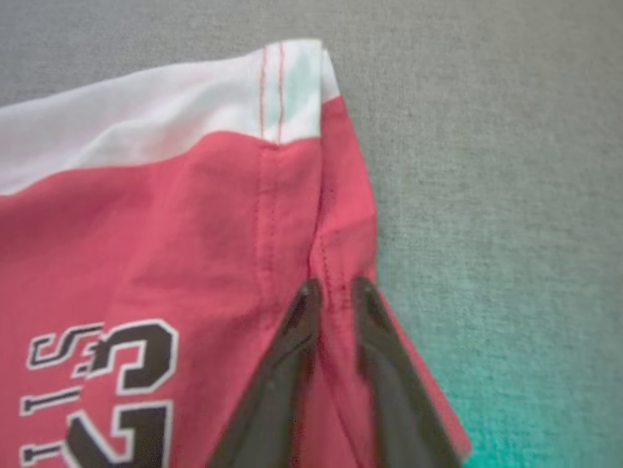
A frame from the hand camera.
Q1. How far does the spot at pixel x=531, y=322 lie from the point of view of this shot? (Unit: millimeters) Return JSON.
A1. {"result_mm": 82}

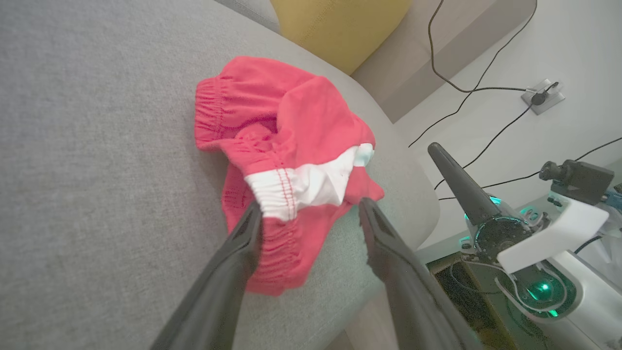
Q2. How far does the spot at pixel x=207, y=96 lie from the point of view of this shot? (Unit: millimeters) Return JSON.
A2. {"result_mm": 169}

